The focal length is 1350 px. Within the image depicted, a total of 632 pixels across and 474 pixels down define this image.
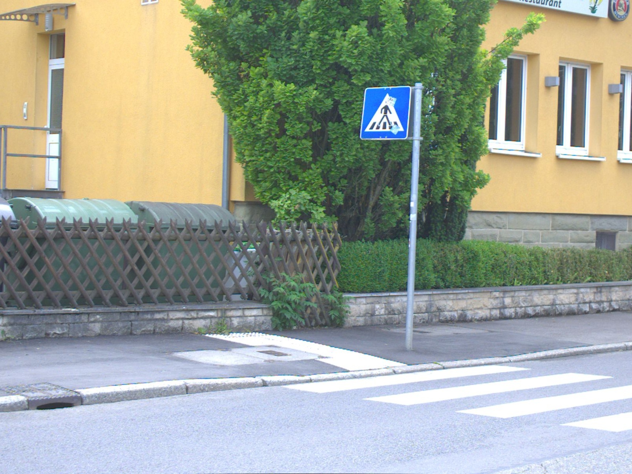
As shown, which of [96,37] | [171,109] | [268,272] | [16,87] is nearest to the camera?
[268,272]

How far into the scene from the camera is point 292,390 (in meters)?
12.6

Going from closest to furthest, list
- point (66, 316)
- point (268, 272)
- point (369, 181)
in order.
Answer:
point (66, 316)
point (268, 272)
point (369, 181)

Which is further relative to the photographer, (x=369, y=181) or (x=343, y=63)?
(x=369, y=181)

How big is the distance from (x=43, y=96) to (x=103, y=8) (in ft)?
7.72

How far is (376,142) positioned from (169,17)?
5935mm

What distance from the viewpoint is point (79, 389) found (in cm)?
1132

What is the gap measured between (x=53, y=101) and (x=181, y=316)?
30.2 feet

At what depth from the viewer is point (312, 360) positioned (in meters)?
13.9

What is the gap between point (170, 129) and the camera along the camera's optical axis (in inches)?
783

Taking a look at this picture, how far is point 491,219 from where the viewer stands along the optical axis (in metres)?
21.1

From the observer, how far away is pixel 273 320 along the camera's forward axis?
15689 mm

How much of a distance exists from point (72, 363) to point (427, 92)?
4972 mm

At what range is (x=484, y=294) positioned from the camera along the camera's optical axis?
18.8 m

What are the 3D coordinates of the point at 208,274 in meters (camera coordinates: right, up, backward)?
(-1.23, -0.43, -15.54)

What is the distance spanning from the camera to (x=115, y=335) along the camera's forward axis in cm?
1418

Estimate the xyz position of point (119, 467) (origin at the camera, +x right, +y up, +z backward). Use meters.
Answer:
(-1.23, -1.43, -8.46)

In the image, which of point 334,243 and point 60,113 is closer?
point 334,243

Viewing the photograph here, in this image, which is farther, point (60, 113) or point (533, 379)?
point (60, 113)

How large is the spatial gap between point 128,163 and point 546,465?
12924mm

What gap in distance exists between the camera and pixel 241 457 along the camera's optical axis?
8.95m

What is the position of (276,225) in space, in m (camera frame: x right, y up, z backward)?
(-0.54, 0.16, -18.43)

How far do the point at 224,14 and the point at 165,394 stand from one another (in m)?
6.81
